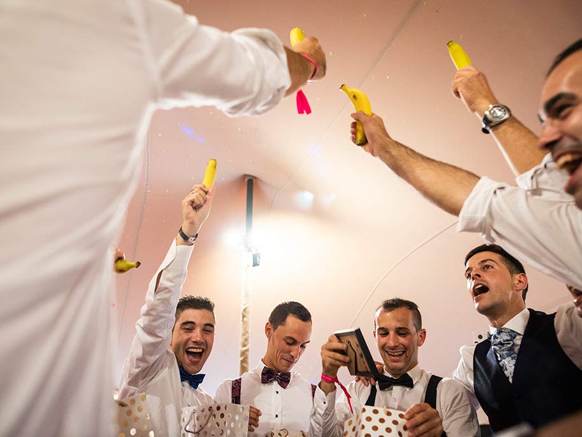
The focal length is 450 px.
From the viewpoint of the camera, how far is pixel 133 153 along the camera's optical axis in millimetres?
847

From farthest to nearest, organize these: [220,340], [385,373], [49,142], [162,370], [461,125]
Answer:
[220,340] → [461,125] → [385,373] → [162,370] → [49,142]

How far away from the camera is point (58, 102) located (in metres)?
0.72

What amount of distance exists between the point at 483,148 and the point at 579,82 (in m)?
2.94

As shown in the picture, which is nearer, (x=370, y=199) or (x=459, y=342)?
(x=370, y=199)

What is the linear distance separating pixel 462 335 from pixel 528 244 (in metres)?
5.24

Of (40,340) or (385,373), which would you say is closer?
(40,340)

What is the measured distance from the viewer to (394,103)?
337 cm

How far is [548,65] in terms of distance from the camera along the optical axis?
2969mm

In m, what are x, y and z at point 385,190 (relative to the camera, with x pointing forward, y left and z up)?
(4.28, -0.90, 0.26)

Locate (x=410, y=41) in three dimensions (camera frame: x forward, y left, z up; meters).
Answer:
(2.92, -0.77, 1.14)

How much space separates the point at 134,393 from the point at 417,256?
3666mm

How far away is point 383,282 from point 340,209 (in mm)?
1480

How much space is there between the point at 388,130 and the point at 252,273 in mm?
2678

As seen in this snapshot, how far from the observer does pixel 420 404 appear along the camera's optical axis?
1744 mm

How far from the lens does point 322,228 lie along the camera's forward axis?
4946 mm

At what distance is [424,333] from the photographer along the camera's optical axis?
2735 millimetres

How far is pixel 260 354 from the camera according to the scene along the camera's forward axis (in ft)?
21.4

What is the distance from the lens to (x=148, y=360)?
219 centimetres

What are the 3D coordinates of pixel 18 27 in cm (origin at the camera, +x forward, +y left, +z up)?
(70, 43, 30)

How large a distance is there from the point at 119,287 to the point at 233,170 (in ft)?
7.60

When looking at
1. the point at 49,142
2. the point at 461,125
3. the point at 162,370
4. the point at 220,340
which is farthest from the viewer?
the point at 220,340

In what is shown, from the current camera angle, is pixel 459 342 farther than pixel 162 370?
Yes
